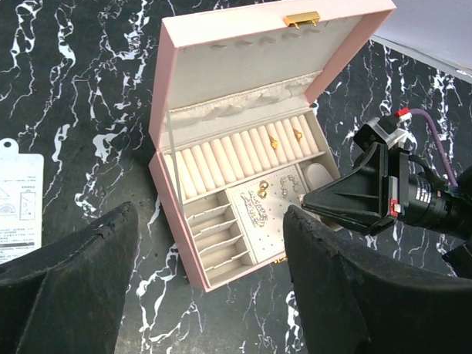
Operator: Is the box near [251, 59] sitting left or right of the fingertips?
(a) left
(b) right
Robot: (b) right
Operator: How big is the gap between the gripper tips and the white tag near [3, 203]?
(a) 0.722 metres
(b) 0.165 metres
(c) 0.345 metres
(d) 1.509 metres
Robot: (c) 0.345 metres
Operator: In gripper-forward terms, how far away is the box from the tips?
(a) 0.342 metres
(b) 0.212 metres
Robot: (b) 0.212 metres
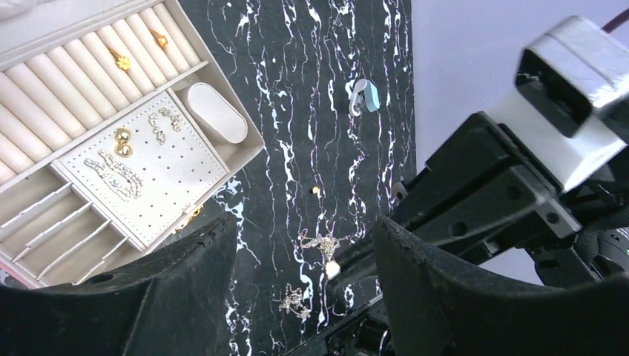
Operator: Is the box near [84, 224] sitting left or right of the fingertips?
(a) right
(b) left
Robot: (b) left
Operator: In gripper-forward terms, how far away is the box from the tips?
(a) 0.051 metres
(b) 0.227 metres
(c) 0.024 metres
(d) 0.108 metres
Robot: (a) 0.051 metres
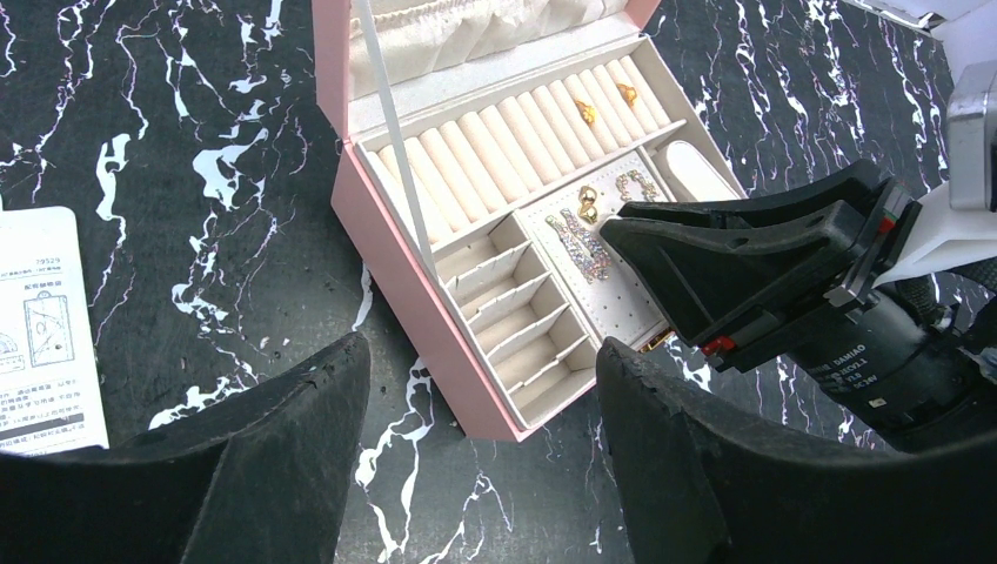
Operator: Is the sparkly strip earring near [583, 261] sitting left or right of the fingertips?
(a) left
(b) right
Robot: (b) right
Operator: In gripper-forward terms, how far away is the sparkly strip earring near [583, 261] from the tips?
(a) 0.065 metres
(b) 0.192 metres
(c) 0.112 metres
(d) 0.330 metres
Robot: (c) 0.112 metres
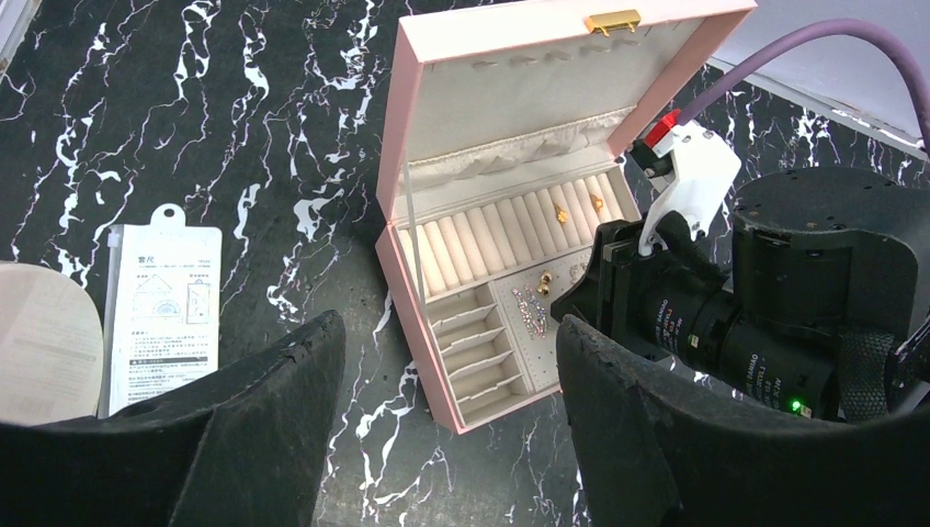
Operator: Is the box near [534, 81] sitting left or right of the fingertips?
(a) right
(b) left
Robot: (a) right
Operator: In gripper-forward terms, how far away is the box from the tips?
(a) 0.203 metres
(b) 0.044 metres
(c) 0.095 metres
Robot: (a) 0.203 metres
